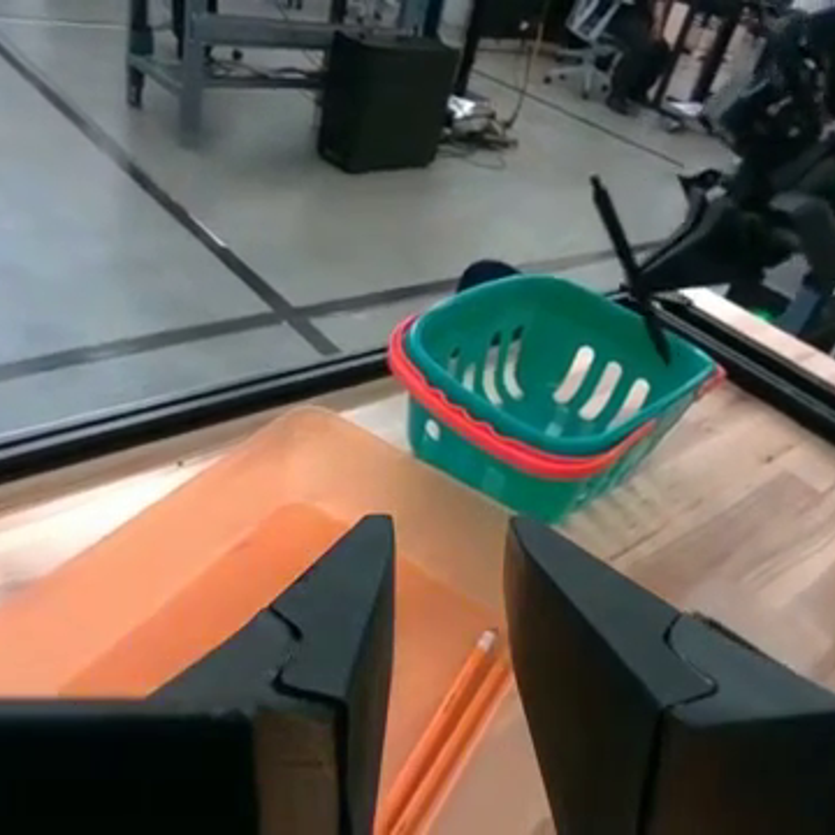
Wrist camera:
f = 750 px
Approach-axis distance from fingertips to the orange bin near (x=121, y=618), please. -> Close to 217 mm.
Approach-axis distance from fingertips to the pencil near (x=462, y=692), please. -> Close to 218 mm.
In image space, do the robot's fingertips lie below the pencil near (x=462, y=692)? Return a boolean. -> False.
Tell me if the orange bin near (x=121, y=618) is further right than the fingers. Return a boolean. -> false
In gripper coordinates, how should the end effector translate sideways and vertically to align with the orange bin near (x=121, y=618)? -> It's 144 mm left and 160 mm down in the gripper's frame.
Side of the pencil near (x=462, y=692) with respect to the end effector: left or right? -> Hmm, right.
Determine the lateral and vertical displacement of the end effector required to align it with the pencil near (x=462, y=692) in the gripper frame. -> The alignment correction needed for the pencil near (x=462, y=692) in the tool frame is 25 mm right and 205 mm down.
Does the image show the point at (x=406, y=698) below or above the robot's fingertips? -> The point at (x=406, y=698) appears below the robot's fingertips in the image.
